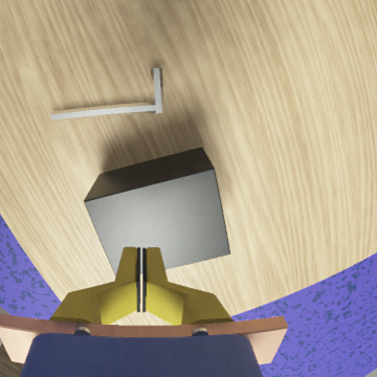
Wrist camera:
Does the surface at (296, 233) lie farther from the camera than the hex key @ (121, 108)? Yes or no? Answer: Yes
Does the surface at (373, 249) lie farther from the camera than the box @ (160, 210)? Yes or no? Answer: Yes
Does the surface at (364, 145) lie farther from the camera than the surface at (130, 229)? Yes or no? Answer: Yes
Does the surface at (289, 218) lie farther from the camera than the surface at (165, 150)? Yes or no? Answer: Yes
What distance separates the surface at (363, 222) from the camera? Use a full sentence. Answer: The camera depth at the surface at (363, 222) is 25.5 cm.
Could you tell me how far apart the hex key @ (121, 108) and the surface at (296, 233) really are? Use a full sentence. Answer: Going straight from the hex key @ (121, 108) to the surface at (296, 233) covers 18.5 cm.
